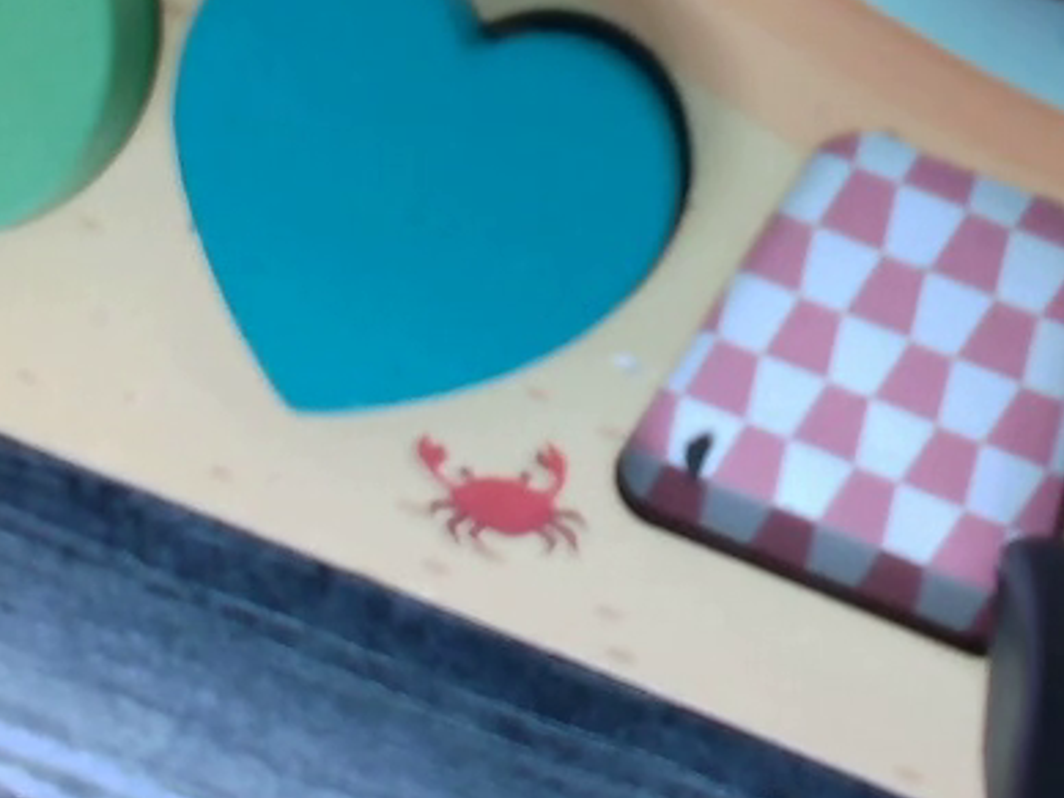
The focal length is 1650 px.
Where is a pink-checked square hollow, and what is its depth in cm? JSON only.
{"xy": [892, 349], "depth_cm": 10.2}
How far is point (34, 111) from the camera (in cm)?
9.4
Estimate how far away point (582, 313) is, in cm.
9.4
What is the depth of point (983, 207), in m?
0.100
